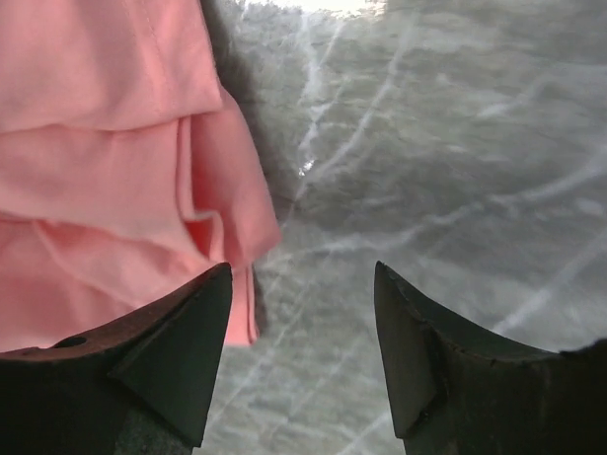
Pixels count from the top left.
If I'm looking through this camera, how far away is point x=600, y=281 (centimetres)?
14.3 cm
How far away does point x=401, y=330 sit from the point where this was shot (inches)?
3.9 in
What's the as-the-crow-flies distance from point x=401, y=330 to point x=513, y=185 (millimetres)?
78 mm
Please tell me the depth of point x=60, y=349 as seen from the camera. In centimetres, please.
7.1 cm
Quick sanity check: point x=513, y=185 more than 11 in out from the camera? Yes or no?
no
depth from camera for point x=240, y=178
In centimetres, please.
15.7 cm
